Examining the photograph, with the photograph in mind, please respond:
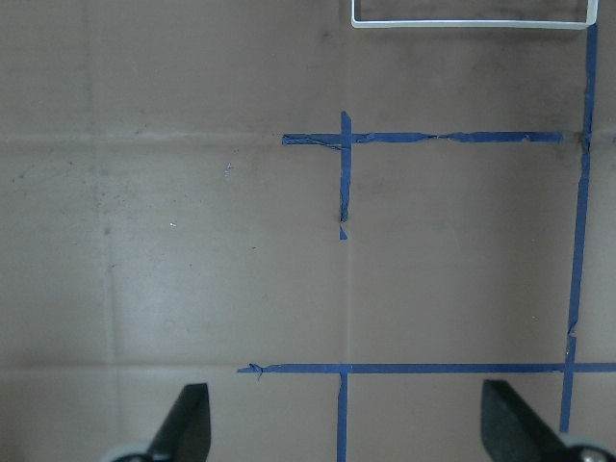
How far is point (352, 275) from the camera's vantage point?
0.464 m

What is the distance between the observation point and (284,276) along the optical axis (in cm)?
46.5

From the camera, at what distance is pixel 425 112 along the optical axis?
441mm

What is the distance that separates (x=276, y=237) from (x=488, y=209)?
0.217 metres

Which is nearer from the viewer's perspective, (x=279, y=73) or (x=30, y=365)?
(x=279, y=73)

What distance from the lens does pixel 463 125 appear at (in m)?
0.442

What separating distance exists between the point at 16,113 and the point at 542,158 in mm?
526

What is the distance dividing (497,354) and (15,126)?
54.7cm

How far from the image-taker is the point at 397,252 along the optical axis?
1.509ft

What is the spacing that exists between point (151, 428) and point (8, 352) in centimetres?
17.4

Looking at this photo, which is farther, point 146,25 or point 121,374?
point 121,374

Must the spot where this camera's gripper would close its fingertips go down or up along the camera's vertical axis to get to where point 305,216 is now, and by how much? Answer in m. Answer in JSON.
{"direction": "up", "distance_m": 0.073}

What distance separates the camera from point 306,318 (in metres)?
0.470

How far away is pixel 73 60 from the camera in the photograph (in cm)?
43.7

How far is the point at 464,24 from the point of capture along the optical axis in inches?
16.83

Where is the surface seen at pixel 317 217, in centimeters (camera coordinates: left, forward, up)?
(-0.7, 45.6, 1.4)

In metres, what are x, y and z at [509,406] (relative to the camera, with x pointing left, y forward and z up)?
(-0.056, 0.126, -0.049)

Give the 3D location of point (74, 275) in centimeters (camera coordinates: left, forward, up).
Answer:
(24.6, 46.7, -4.7)

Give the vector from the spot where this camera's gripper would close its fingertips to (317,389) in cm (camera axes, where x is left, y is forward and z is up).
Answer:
(0.4, 32.1, -11.2)

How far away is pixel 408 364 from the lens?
47.6cm

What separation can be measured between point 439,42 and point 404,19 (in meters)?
0.040

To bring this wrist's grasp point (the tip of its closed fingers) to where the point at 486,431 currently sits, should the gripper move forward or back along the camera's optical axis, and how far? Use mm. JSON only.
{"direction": "back", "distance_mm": 19}

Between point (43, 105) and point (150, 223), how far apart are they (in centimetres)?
15.6

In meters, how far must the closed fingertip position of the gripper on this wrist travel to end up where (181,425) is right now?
0.062

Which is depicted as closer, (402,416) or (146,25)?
(146,25)
